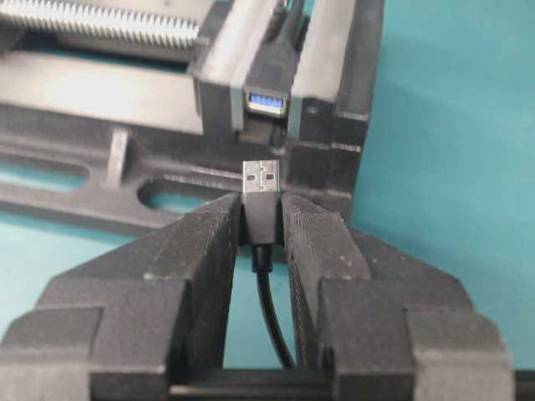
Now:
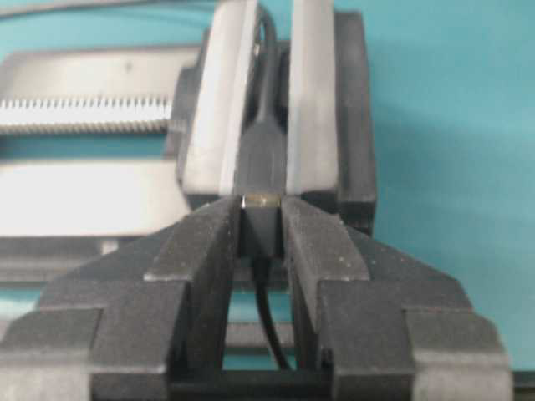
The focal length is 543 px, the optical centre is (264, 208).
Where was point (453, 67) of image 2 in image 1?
[458, 66]
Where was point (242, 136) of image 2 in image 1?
[260, 50]
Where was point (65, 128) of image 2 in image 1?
[101, 31]
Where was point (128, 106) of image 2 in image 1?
[160, 22]
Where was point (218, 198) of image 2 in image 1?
[229, 92]
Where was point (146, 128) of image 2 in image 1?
[174, 43]
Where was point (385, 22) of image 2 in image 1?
[404, 22]
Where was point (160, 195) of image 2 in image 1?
[174, 101]
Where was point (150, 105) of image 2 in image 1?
[180, 24]
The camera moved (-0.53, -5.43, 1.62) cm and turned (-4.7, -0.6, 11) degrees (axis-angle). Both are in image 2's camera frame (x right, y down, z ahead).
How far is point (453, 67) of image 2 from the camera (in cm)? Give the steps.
Same point in image 1: (458, 66)
Lens distortion: small
Corrected for the turn = (458, 66) rotated by (4.7, 0.6, -11) degrees = (434, -20)
Parallax in y = -20 - 67 = -87 px
Pixels from centre = -20 - 208 = -228 px
Depth = (focal length * move down - pixels from centre * move ahead) / parallax = (543 * (-5.43) - (-228) * 1.62) / (-87) = (-2948.49 - (-369.36)) / (-87) = -2579.13 / (-87) = 29.6 cm
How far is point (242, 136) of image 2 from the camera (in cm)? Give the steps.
Same point in image 1: (260, 50)
Lens distortion: small
Corrected for the turn = (260, 50) rotated by (4.7, 0.6, -11) degrees = (230, 4)
Parallax in y = 4 - 136 = -132 px
Pixels from centre = 4 - 208 = -204 px
Depth = (focal length * move down - pixels from centre * move ahead) / parallax = (543 * (-5.43) - (-204) * 1.62) / (-132) = (-2948.49 - (-330.48)) / (-132) = -2618.01 / (-132) = 19.8 cm
